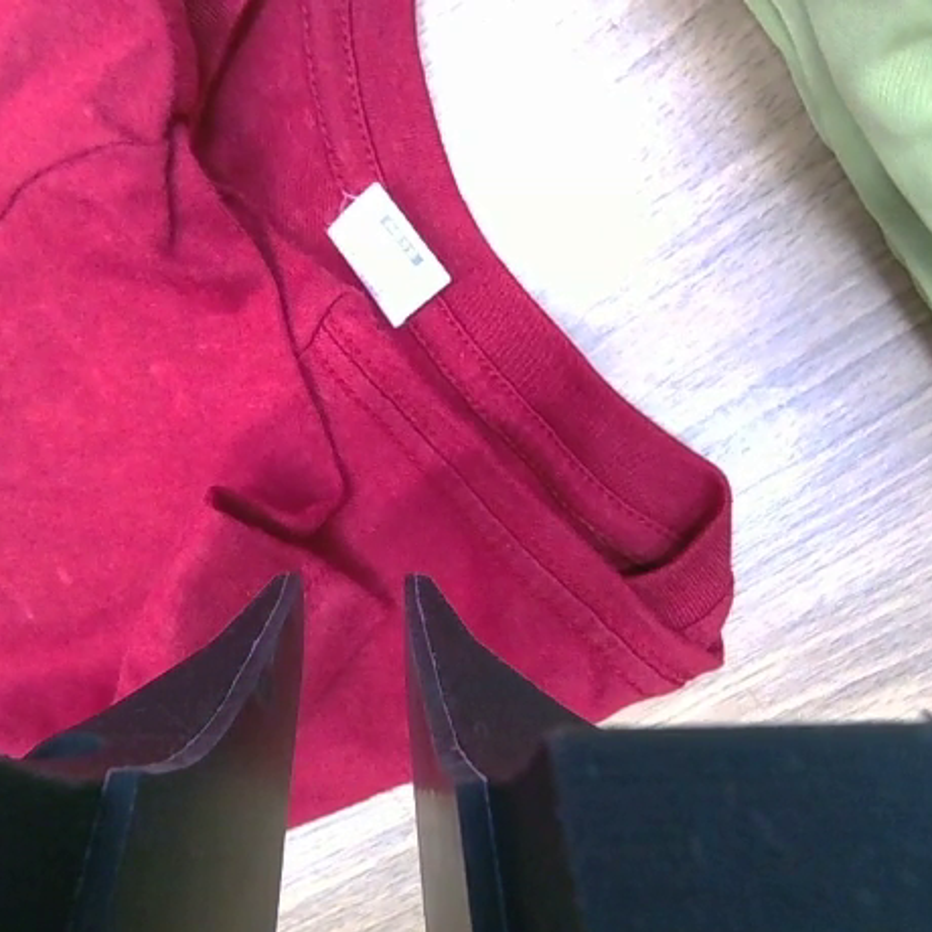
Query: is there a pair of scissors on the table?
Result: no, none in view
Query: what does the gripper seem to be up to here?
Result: it looks like it's handling clothes, maybe to fold or sort them.
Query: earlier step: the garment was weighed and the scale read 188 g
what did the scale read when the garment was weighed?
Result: 188 g
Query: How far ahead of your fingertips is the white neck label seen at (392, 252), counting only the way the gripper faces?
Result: 6.9cm from the fingertips.
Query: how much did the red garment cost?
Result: can't tell from the photo
